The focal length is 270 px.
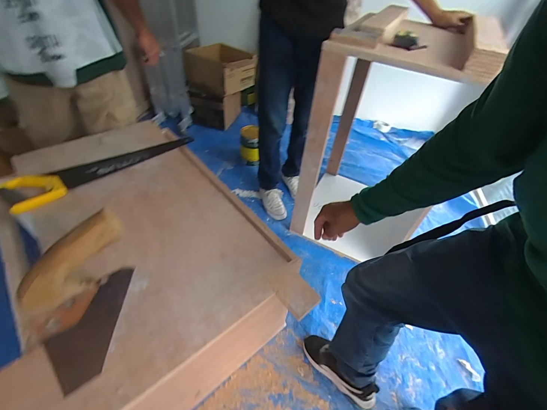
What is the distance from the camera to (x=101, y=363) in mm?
480

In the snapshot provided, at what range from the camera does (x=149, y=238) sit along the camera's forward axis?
68.1cm

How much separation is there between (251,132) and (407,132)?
1.353 m

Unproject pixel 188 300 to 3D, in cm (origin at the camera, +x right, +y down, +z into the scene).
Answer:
(-18.7, 21.2, 58.6)

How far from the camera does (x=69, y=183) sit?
78.6 cm

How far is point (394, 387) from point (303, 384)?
1.068 ft

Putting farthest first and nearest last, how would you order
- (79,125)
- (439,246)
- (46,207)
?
(79,125) > (46,207) > (439,246)

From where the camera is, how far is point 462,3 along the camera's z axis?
1.337 m

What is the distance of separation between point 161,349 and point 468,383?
1.099m

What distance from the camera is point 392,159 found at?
6.424ft

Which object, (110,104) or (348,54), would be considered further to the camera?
(110,104)

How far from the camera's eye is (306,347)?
3.272ft

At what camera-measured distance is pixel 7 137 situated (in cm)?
119.9

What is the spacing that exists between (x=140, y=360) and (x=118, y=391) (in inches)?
2.13

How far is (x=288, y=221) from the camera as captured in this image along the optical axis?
145.6 centimetres

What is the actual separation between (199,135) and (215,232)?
1.323m

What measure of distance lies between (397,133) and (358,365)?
1.947m

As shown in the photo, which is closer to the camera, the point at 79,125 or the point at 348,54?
the point at 348,54

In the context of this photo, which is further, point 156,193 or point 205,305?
point 156,193

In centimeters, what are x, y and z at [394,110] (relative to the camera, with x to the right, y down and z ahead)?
(90.2, -70.4, 198.6)

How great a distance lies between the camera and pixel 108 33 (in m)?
0.804

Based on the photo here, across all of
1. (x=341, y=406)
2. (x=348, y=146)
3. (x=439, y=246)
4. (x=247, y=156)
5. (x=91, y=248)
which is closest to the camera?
(x=91, y=248)

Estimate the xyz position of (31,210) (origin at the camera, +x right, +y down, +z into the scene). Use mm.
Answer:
(-637, 15, 700)
